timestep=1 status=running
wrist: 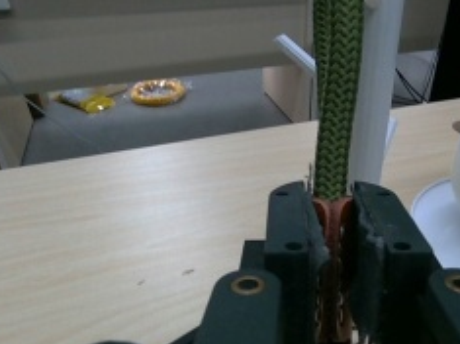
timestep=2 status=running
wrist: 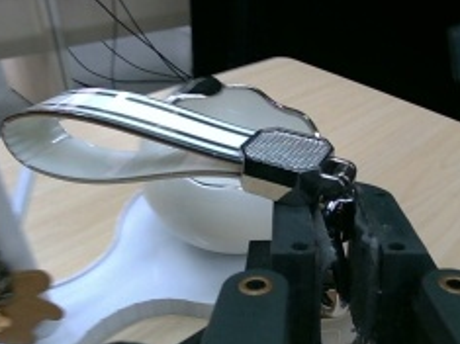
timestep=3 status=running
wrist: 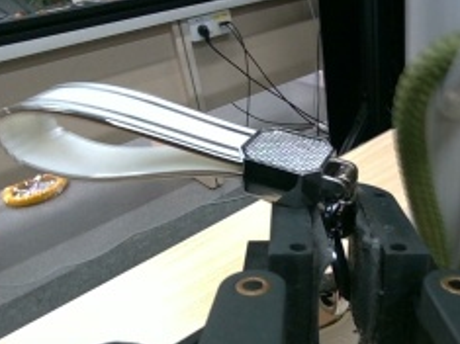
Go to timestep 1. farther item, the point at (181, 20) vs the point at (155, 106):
The point at (155, 106).
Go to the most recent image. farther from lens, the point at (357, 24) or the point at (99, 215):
The point at (99, 215).
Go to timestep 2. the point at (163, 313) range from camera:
0.28 metres.
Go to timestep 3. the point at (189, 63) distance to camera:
1.60 metres.
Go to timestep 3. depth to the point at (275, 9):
1.73 metres.
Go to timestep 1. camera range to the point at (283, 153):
0.45 metres.
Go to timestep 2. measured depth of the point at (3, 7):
1.50 metres.
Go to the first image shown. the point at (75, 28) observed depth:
1.43 metres.
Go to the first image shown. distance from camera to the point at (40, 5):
1.37 metres.
